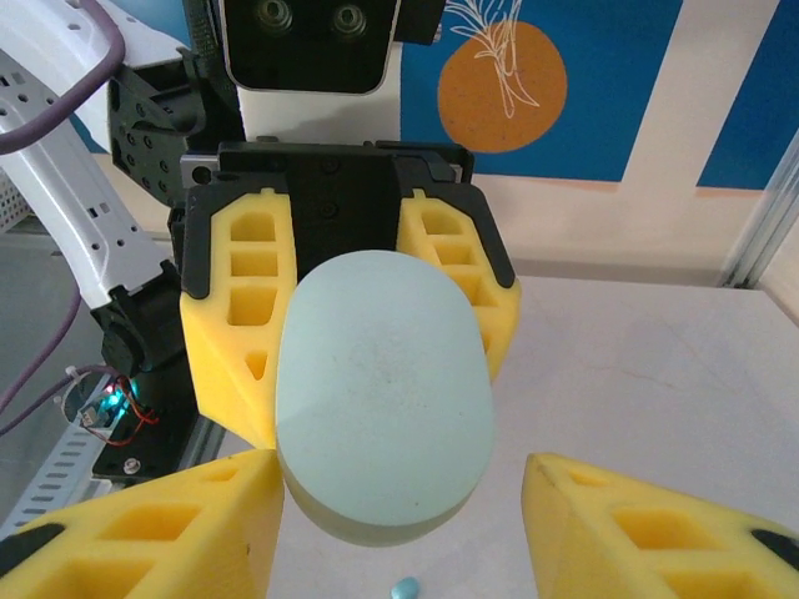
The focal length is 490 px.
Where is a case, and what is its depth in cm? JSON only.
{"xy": [381, 399], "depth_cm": 8.5}
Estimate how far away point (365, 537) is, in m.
0.082
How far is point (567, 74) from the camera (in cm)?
59.8
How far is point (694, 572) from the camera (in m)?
0.057
